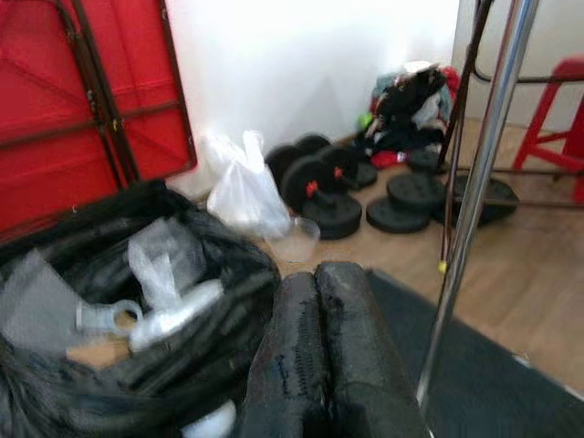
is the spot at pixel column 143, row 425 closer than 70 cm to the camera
yes
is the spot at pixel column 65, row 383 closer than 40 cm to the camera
no
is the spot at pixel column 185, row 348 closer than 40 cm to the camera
no
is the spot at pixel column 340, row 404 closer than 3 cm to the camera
no
